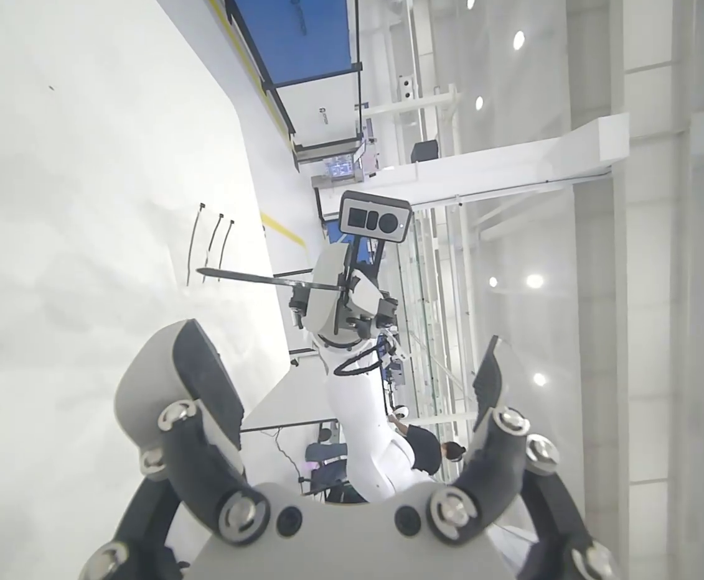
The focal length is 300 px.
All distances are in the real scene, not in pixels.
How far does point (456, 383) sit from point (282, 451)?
378.7cm

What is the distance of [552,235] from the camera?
3.268 metres

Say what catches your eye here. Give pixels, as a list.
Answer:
- black zip tie (246, 278)

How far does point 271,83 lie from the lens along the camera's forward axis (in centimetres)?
268.1

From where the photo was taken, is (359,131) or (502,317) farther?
(502,317)

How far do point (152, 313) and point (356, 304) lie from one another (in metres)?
0.218

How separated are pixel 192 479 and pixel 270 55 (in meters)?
3.041

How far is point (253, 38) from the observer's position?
2208 millimetres

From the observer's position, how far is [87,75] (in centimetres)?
25.9

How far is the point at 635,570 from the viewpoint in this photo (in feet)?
7.727

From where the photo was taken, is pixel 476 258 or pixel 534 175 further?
pixel 476 258

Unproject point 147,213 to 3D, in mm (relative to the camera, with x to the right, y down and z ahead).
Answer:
(-219, -81, 306)

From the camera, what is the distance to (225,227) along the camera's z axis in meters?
0.487

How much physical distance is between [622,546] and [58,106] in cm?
463.1

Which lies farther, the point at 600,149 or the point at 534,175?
the point at 534,175

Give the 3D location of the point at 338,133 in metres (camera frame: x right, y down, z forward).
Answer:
(-0.160, -1.886, 3.642)

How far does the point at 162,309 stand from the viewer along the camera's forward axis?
29.8cm

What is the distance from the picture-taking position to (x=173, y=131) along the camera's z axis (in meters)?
0.384
